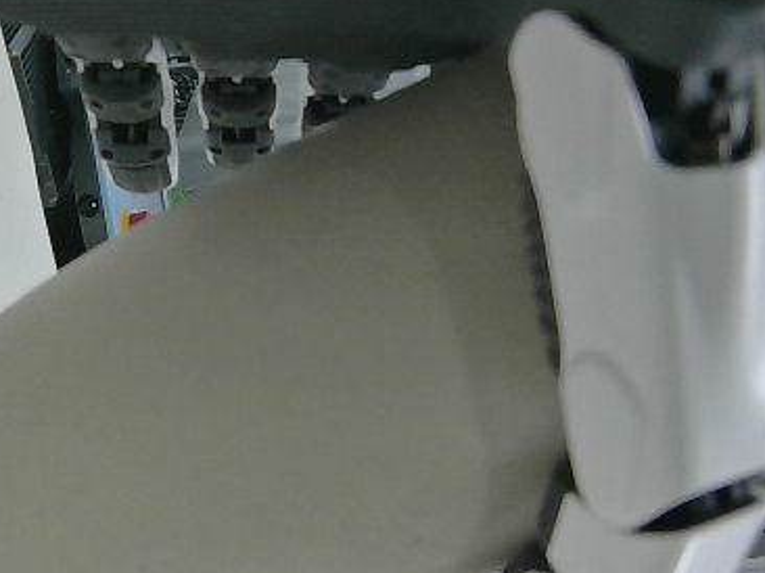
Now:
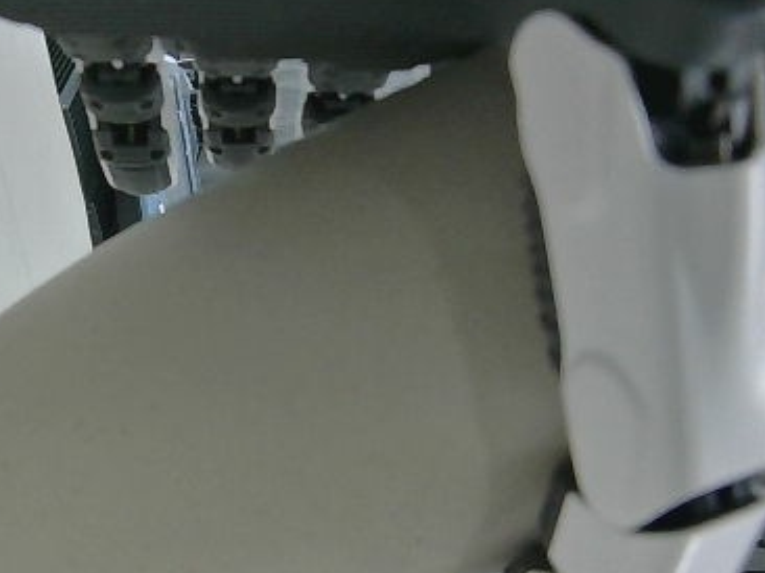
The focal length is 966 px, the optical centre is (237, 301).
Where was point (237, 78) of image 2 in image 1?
on the gripper
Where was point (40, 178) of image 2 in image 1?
out of view
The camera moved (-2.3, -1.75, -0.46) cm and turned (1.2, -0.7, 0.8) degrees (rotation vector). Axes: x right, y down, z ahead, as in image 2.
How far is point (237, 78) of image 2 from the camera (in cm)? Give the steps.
Match in image 1: it moves with the camera, so can't triangulate
Depth ≈ 16.6 cm
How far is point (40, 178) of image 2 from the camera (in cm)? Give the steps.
Match in image 1: out of view, so can't triangulate
Depth ≈ 50.8 cm
